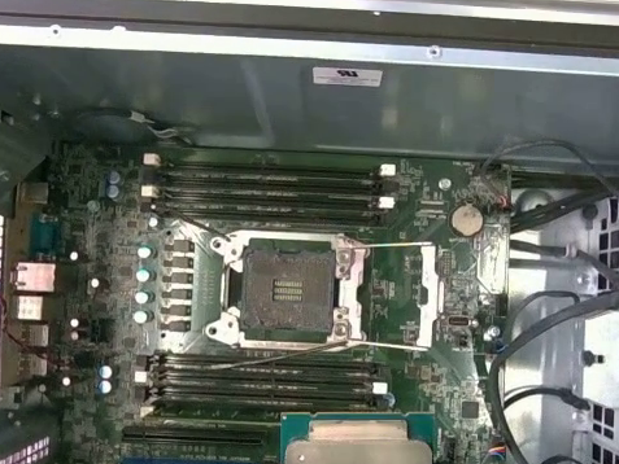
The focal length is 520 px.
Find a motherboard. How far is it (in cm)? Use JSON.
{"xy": [208, 294], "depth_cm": 33.3}
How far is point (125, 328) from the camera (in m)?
0.332
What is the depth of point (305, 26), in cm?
18.7
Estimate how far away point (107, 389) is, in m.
0.323
